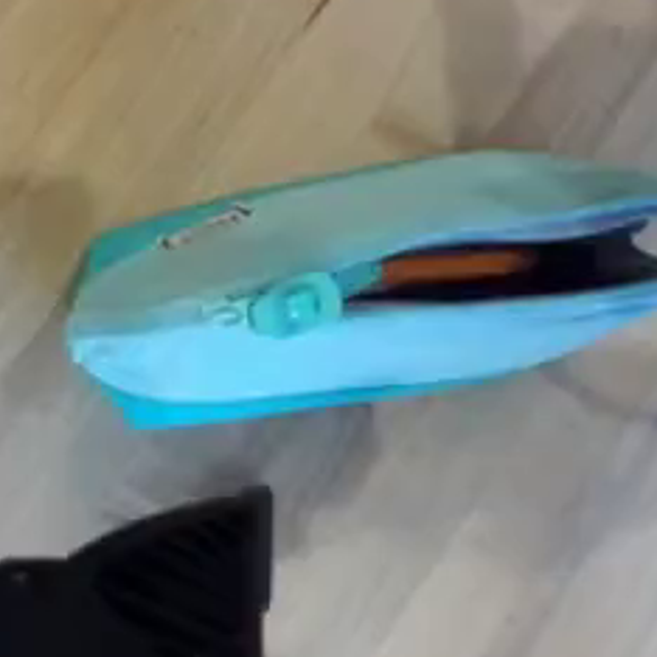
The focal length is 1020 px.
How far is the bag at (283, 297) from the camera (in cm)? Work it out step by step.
Actual size: about 22.2 cm
Edges: (69, 332), (629, 243)
Size in the image = sqrt((629 - 69)^2 + (332 - 243)^2) = 567 px
Distance = focal length * actual size / size in the image = 1020 * 22.2 / 567 = 39.9 cm
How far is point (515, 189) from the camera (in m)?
0.349
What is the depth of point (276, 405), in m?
0.396
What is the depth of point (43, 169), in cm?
38.7
